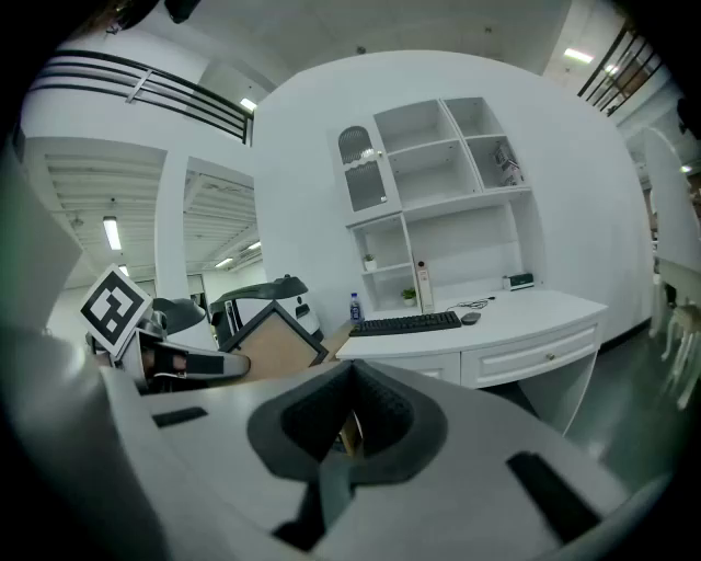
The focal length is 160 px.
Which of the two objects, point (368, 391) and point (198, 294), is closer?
point (368, 391)

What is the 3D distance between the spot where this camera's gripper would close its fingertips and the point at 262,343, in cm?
14.0

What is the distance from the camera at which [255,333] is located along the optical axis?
189mm

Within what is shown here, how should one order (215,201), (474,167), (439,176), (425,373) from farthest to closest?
(215,201) > (439,176) > (474,167) > (425,373)

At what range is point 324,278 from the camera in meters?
1.34

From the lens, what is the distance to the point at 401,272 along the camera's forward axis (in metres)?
1.08

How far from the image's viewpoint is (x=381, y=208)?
2.531ft

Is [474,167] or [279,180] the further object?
[279,180]

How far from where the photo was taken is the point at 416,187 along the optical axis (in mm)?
934

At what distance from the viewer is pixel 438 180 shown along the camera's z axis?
2.872 ft

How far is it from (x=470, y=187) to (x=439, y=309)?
0.67 meters

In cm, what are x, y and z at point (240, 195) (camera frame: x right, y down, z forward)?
(-181.0, -135.0, 219.7)

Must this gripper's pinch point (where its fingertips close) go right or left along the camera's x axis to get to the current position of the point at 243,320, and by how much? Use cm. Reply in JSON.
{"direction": "left", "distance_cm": 64.9}

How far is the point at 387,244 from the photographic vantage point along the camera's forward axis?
1077 mm

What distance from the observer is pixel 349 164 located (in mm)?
803

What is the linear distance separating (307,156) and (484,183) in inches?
56.56

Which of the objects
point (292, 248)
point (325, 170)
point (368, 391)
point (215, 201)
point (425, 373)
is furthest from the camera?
point (215, 201)

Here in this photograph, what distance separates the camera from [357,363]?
101mm

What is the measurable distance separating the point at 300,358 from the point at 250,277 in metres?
5.55

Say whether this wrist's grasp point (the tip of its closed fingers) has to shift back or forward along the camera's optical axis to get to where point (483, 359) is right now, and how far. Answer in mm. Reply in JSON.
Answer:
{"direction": "forward", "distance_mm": 273}

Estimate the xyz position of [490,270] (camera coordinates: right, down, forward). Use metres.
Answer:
(0.839, -0.057, 0.843)

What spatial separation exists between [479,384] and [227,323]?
1318 mm

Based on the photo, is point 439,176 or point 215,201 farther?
point 215,201

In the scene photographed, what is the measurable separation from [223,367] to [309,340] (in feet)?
0.38

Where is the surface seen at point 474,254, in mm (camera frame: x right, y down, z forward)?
(743, -151, 872)

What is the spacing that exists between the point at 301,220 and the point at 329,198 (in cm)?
32.0

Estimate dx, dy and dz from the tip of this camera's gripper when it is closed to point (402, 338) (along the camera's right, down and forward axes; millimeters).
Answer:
(185, 158, 458)
